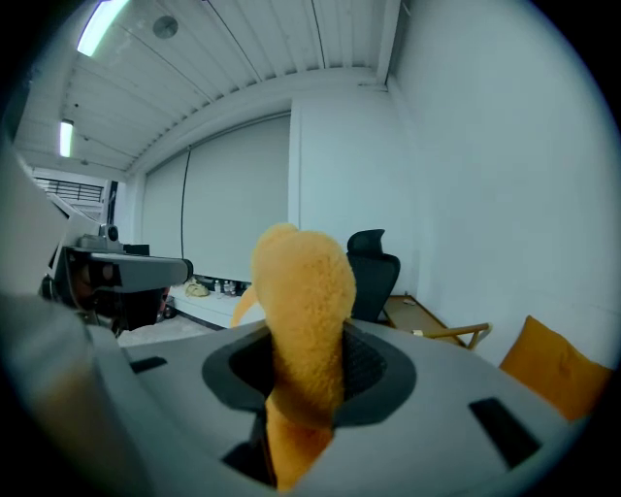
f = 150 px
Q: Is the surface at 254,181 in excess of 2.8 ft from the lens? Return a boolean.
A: true
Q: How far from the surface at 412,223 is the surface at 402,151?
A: 2.0 ft
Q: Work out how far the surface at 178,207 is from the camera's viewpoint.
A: 5.7 ft
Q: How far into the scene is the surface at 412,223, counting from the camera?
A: 3.2 ft
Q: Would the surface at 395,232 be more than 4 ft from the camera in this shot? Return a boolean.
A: false
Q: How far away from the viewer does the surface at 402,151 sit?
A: 3.2 ft
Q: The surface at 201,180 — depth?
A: 5.3 ft
